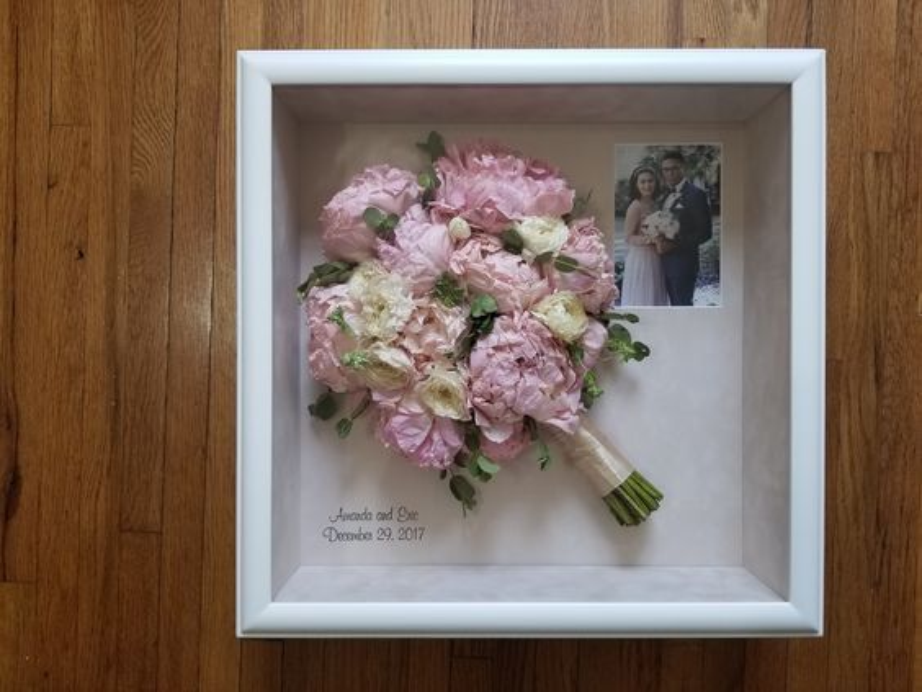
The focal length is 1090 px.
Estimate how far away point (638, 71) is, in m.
0.881
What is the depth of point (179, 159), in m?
1.044
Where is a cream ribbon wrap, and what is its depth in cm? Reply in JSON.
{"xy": [595, 457], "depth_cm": 97.6}
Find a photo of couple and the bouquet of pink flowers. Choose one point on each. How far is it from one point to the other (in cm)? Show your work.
Photo of couple: at (667, 224), depth ≈ 98.3 cm
Bouquet of pink flowers: at (468, 319), depth ≈ 92.1 cm
Difference across the image ≈ 20.1 cm
Depth difference = 98.3 − 92.1 = 6.2 cm
Distance = √(difference across the image² + depth difference²) = √(20.1² + 6.2²) = 21.0 cm
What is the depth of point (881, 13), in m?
1.031
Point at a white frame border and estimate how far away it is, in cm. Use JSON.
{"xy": [527, 614], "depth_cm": 88.4}
